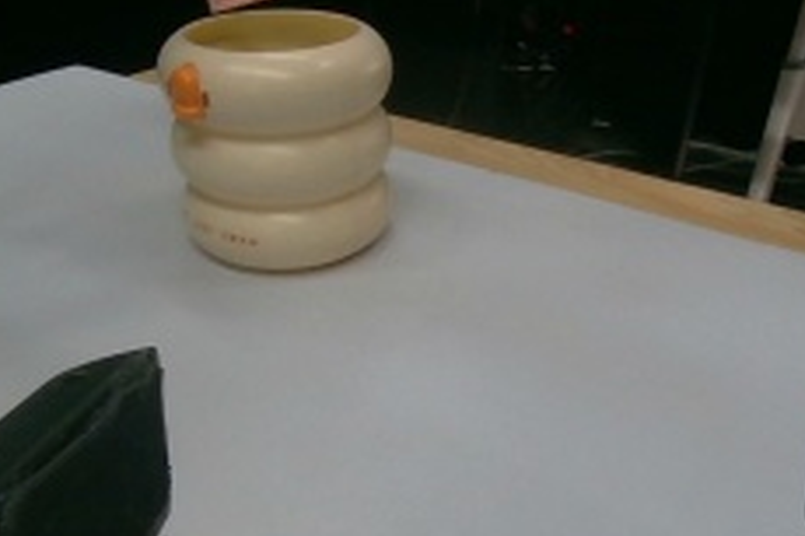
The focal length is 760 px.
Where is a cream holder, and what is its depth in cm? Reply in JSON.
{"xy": [274, 75], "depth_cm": 30.2}
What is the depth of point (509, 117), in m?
1.799
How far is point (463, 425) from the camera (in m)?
0.271
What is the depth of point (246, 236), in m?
0.340
